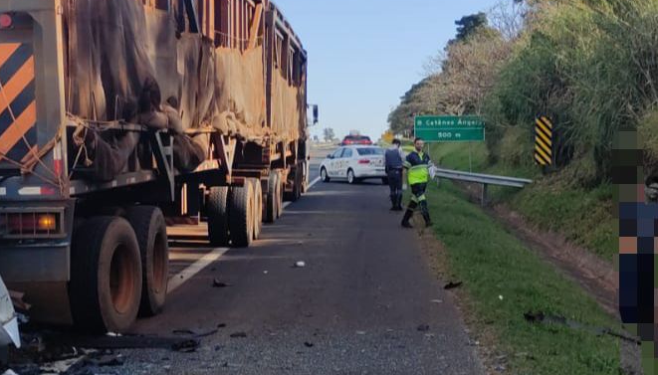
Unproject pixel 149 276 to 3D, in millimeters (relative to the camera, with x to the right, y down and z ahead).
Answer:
(-1728, 854, 7283)

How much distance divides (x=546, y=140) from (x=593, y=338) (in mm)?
14615

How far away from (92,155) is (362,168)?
80.7 feet

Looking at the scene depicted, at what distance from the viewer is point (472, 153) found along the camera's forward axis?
40351 millimetres

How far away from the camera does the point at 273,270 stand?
10400 mm

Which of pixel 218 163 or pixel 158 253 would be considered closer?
pixel 158 253

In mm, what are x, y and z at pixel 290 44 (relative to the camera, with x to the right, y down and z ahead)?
(-995, -3672, 19333)

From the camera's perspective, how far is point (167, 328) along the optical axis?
705 centimetres

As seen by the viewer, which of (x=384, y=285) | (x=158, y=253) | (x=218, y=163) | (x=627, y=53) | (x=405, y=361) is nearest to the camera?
(x=405, y=361)

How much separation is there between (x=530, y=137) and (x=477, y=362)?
18512 mm

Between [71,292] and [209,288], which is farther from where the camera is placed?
[209,288]

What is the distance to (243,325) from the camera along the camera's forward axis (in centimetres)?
721

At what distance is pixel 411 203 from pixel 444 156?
34619 mm

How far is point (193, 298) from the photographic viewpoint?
331 inches

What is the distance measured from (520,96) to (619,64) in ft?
23.1

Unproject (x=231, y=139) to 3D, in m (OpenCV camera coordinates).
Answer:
(-1.48, -0.73, 11.47)

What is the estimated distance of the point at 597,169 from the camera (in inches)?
670

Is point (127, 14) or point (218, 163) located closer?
point (127, 14)

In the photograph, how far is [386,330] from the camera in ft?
23.1

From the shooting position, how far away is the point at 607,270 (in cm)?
1315

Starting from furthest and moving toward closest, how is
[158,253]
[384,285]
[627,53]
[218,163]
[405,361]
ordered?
[627,53] → [218,163] → [384,285] → [158,253] → [405,361]

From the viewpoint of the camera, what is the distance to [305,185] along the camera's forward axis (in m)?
25.4

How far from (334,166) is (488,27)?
54.7 ft
